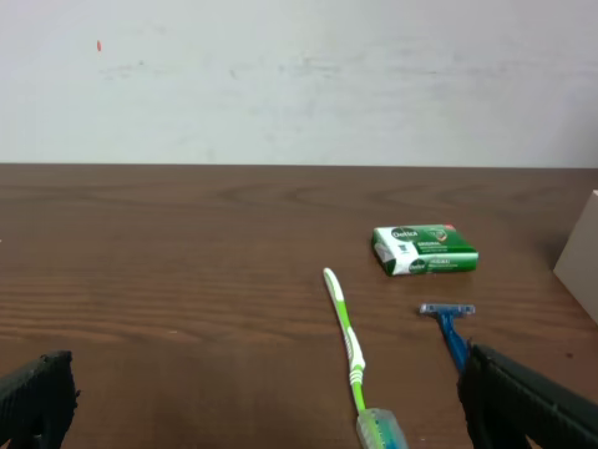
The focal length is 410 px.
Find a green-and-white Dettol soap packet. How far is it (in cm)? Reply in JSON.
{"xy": [426, 248], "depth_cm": 38.5}
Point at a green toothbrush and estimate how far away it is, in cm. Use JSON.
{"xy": [383, 424], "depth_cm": 24.9}
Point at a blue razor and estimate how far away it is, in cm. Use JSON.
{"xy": [444, 312], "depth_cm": 33.9}
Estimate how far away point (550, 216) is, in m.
0.501
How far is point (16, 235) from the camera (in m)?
0.444
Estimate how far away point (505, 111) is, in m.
0.579
